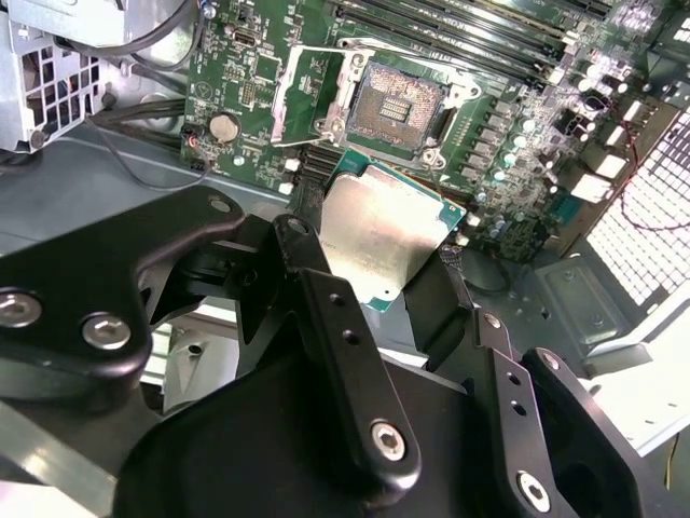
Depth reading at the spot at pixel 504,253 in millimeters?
About 366 mm
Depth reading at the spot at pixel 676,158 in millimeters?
About 259 mm
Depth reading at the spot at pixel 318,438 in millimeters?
About 67 mm
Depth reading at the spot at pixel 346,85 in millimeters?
About 285 mm
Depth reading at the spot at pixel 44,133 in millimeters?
About 254 mm
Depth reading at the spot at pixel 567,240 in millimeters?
About 331 mm
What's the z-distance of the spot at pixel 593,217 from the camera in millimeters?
About 313 mm
